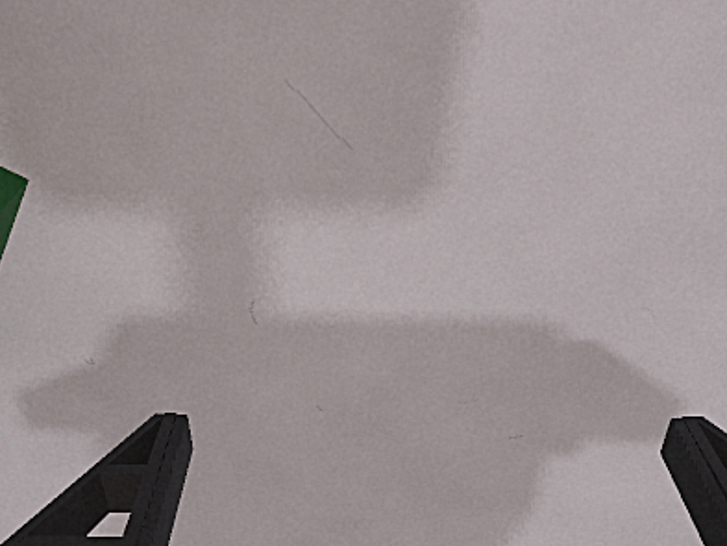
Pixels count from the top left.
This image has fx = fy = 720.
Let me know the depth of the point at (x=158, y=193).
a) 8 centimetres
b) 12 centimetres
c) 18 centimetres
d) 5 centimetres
b)
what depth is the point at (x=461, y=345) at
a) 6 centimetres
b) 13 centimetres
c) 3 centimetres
b)
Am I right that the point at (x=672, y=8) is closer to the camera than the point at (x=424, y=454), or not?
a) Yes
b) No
a)
